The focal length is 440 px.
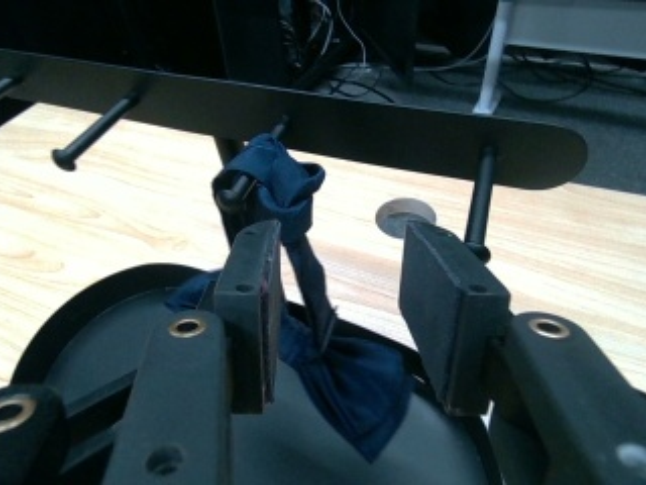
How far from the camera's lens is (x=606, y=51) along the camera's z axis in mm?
1317

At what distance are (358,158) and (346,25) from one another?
5.966 ft

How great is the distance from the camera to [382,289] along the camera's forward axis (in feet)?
1.055

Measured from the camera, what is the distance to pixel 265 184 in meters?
0.116

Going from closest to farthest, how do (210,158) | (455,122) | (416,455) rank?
(455,122), (416,455), (210,158)

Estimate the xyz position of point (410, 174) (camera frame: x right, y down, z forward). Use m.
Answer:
(0.080, -0.062, 0.405)

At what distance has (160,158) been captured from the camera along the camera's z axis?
467mm

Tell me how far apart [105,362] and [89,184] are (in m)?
0.227

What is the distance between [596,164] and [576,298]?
1.248m

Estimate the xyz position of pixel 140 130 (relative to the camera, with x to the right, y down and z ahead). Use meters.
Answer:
(-0.217, -0.133, 0.510)

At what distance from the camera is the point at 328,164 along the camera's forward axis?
0.427m

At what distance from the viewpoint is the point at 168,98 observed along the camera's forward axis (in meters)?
0.161

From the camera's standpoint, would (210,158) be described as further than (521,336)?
Yes

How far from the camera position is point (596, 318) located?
0.952 ft

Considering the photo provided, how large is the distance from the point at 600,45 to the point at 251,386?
160.8cm

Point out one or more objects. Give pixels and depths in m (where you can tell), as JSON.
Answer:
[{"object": "dark blue cloth bow tie", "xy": [324, 334]}, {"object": "long black metal peg rack", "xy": [384, 126], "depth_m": 0.137}]

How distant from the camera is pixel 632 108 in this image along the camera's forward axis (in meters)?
1.507

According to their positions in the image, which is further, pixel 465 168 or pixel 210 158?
pixel 210 158
